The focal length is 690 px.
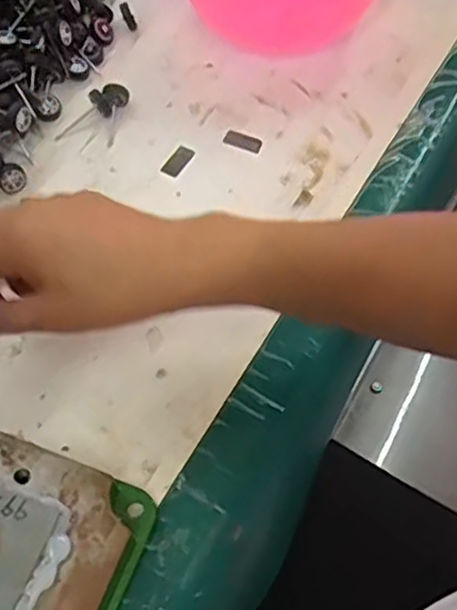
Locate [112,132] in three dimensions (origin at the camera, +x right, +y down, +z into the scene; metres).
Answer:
(-0.086, -0.128, 0.519)

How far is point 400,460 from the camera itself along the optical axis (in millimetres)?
1213

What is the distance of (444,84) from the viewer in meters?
0.557

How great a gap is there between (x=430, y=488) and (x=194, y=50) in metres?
0.925

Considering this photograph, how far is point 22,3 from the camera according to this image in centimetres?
52.1

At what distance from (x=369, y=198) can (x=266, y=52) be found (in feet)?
0.529

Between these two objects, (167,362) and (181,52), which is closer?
(167,362)

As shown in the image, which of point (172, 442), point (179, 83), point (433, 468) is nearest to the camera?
point (172, 442)

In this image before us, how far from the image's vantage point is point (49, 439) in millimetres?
391

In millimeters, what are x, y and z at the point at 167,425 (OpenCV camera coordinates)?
(-35, 70, 397)

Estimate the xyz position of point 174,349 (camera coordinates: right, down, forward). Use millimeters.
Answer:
(-33, 27, 421)

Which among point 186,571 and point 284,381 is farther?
point 284,381

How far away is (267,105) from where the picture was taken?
53.8 cm

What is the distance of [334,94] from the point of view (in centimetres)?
54.6

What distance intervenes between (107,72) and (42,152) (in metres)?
0.092

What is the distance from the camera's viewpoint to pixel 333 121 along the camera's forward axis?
1.737 ft

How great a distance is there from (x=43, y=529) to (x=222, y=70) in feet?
1.253

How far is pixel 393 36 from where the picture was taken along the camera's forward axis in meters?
0.583

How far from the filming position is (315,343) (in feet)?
1.394

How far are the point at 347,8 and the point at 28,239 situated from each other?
0.365 metres

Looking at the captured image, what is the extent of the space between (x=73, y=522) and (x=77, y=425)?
0.238ft

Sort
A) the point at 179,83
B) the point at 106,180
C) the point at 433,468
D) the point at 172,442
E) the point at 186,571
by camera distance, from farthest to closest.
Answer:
the point at 433,468
the point at 179,83
the point at 106,180
the point at 172,442
the point at 186,571

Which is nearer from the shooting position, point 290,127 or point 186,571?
point 186,571
